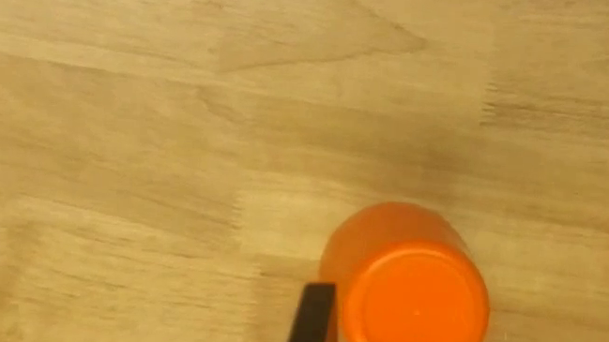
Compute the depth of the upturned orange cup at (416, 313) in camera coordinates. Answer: 25.5 cm.
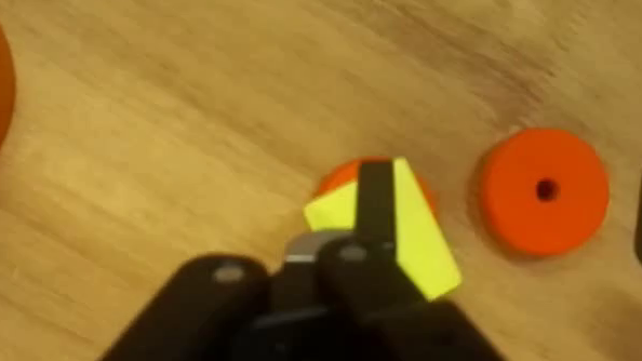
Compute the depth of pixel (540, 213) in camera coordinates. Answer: 22.8 cm.
